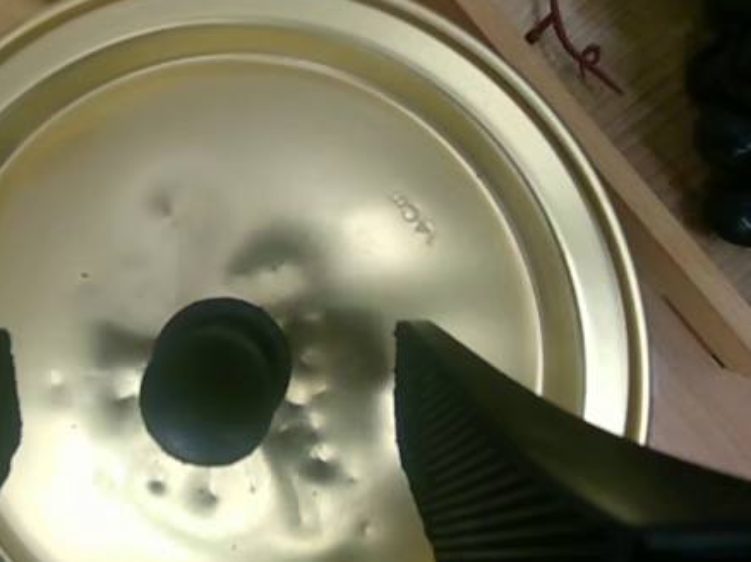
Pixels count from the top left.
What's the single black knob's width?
2.4 centimetres
